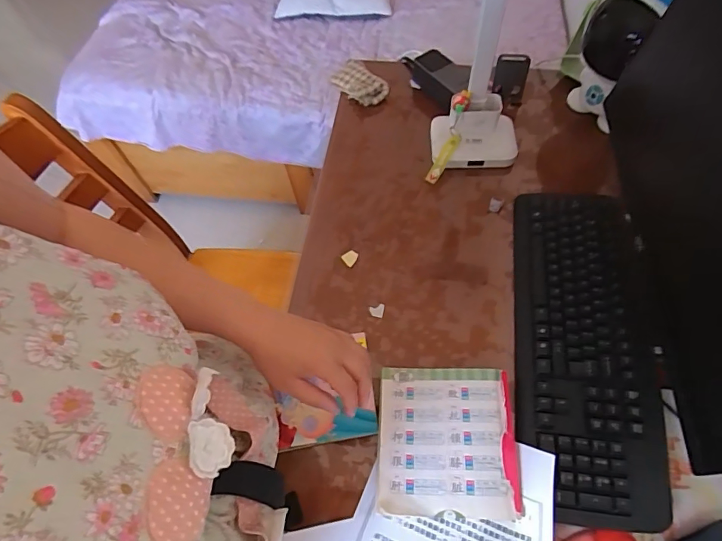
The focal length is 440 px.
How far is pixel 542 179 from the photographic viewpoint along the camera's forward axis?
84.7 centimetres

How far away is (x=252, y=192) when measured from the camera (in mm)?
1732

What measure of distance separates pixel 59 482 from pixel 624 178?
920 mm

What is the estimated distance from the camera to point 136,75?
149.8 centimetres

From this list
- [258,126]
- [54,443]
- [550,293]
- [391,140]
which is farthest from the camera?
[258,126]

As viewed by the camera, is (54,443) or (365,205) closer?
(54,443)

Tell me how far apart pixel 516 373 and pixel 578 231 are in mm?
235

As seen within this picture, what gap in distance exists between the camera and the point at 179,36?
1598 mm

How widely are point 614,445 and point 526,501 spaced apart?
0.385 feet

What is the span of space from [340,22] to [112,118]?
0.822 metres

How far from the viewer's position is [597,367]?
523mm

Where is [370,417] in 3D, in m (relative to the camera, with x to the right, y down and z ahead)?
(0.013, 0.181, 0.540)

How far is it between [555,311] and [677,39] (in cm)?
41.0

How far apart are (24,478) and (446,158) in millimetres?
663

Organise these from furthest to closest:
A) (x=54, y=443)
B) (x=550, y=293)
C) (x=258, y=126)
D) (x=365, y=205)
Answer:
(x=258, y=126), (x=365, y=205), (x=550, y=293), (x=54, y=443)

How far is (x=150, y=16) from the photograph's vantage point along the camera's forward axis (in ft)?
5.456

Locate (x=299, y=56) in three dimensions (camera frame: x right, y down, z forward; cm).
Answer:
(-19.6, -70.1, 148.0)

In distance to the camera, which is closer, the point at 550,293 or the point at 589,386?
the point at 589,386

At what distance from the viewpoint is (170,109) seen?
1433mm

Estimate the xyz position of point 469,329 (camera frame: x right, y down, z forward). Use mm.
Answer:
(150, 81, 596)

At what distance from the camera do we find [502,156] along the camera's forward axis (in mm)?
719

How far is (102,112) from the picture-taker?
1.487 metres

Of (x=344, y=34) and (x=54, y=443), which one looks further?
(x=344, y=34)
